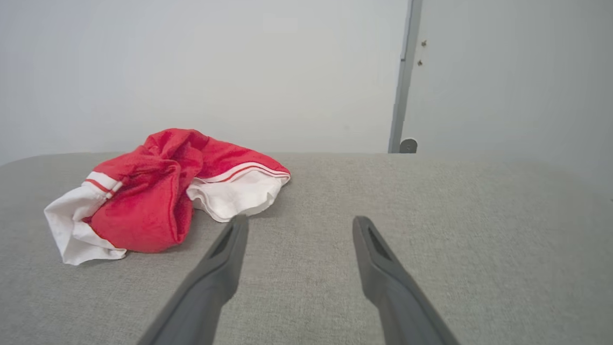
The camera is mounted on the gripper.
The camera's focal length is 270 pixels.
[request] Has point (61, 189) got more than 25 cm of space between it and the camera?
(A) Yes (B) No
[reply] A
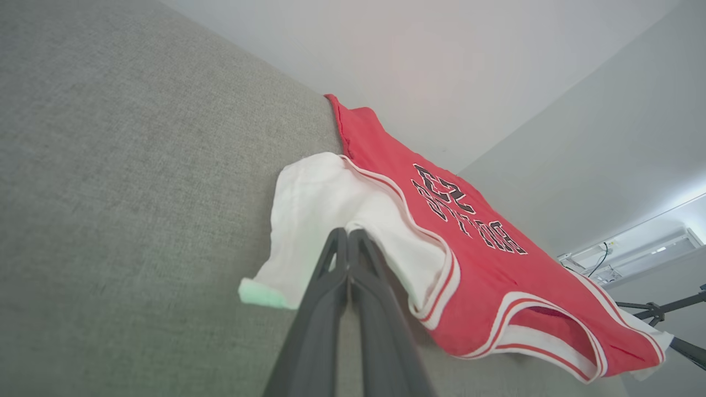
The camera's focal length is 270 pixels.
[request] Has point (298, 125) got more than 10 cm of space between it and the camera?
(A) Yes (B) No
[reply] A
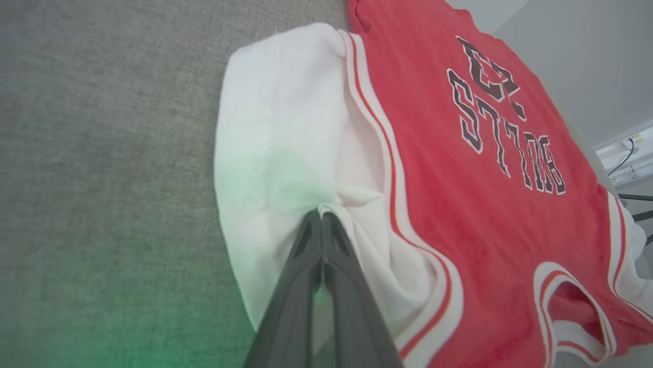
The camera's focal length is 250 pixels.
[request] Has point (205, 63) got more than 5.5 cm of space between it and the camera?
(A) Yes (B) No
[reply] A
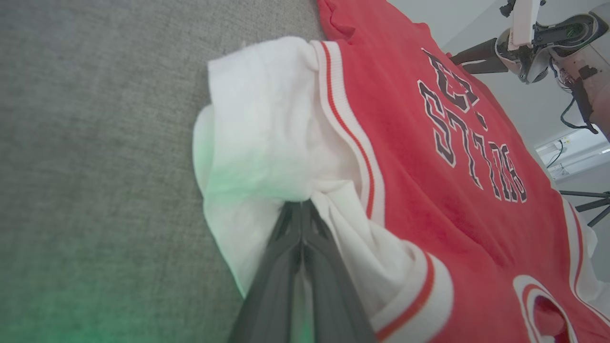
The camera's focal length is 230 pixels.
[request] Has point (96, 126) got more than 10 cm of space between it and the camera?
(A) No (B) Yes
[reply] A
